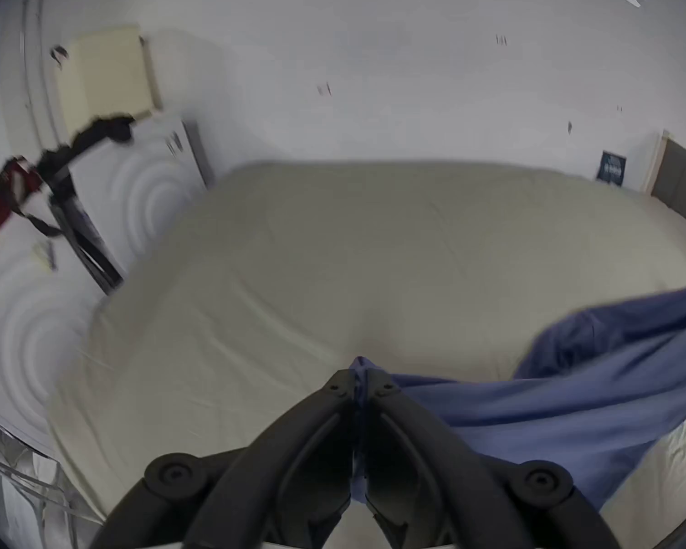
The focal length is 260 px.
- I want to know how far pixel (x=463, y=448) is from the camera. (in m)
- 0.056 m.
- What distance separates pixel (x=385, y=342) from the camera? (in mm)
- 344 mm.
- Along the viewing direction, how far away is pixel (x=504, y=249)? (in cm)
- 44.3 cm.
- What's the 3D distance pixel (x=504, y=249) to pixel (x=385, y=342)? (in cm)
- 31.4 cm.
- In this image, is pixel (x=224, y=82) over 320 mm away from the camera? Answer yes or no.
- Yes.
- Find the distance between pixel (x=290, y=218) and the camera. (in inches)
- 23.8 in.
